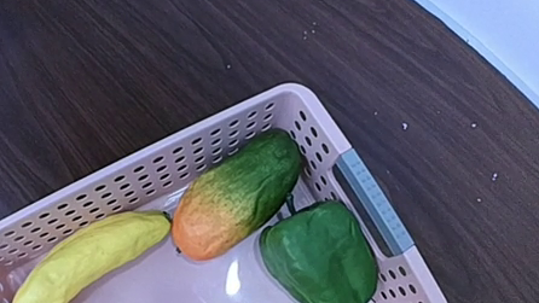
Which edge should a side-to-side scan start from, right or left, if the green pepper at <317, 251> is meant to come after the banana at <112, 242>? -> Left
Suppose the orange-green fruit at <233, 197> stays put and the green pepper at <317, 251> gets nudged toward it. Seen from the camera, does the green pepper at <317, 251> slide right or left? -> Left
Would pushing the orange-green fruit at <233, 197> away from the banana send it rightward in this image? -> Yes
